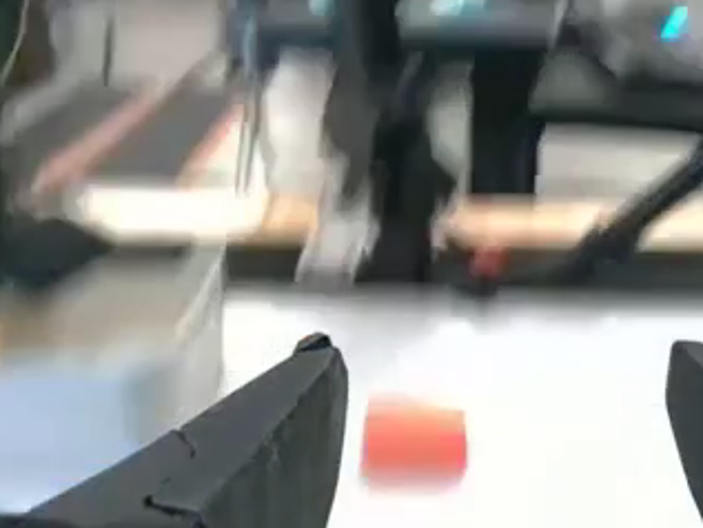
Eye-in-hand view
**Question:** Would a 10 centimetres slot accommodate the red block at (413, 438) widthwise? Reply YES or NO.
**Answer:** YES

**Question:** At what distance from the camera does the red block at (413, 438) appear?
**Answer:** approximately 16.0 inches

